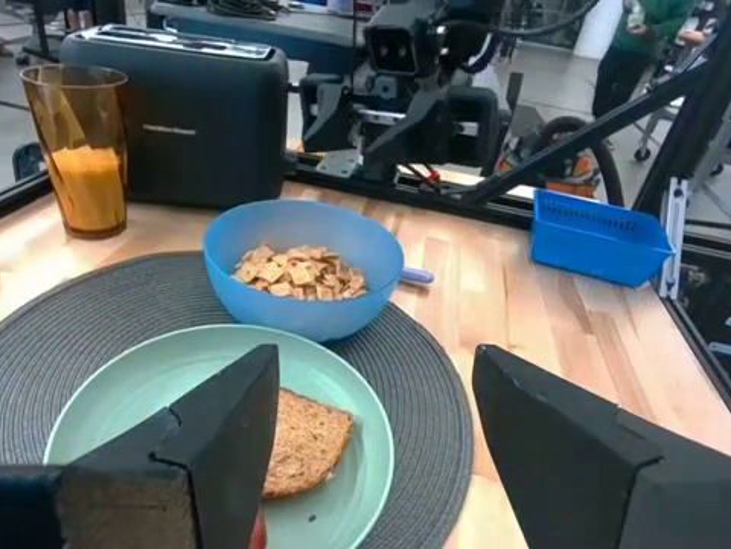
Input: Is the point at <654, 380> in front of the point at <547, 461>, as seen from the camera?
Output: no
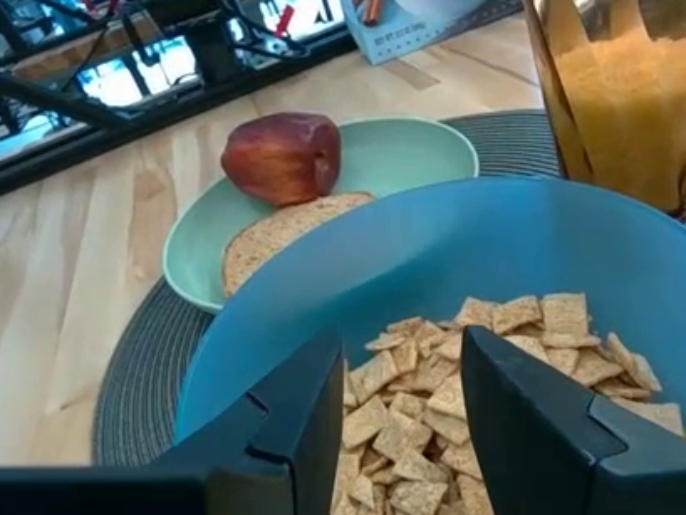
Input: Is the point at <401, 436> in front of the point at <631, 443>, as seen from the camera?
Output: no
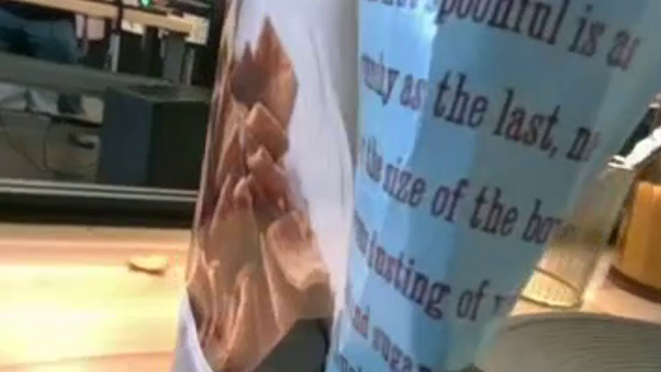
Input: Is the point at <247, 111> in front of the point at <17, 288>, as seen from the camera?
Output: yes
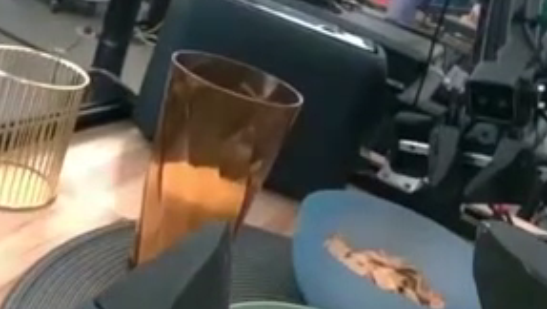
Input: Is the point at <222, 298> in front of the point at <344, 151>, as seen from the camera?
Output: yes
